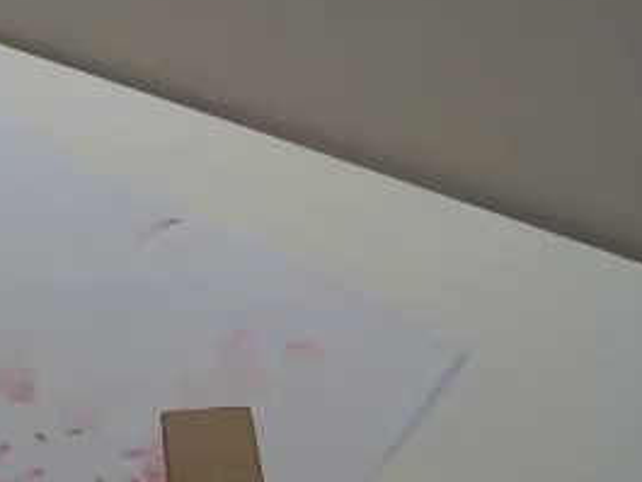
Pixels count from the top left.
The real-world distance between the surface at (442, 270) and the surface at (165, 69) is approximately 0.187 metres.
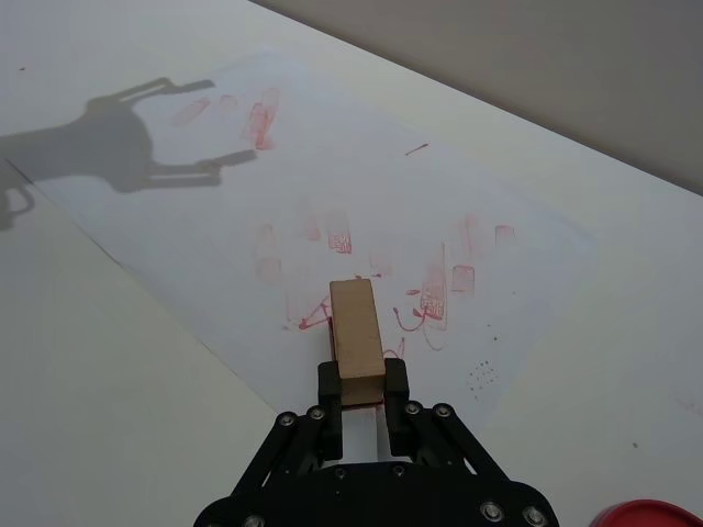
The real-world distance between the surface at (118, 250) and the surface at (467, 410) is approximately 0.193 metres.
